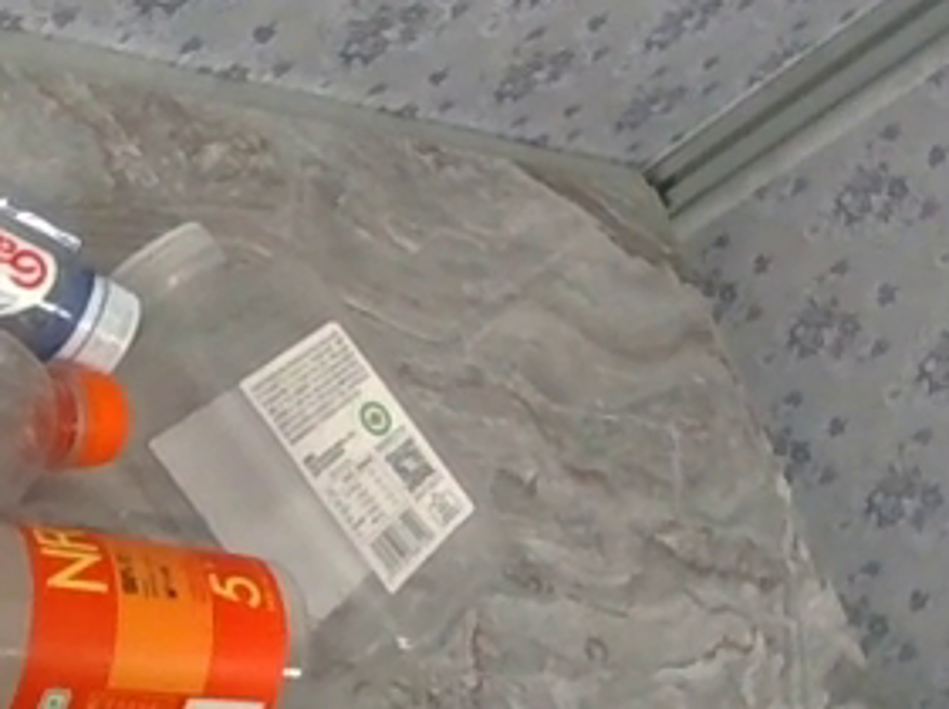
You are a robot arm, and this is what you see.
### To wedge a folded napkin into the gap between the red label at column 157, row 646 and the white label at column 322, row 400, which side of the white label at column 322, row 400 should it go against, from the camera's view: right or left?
Left.

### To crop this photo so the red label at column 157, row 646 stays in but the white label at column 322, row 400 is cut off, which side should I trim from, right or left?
Right.

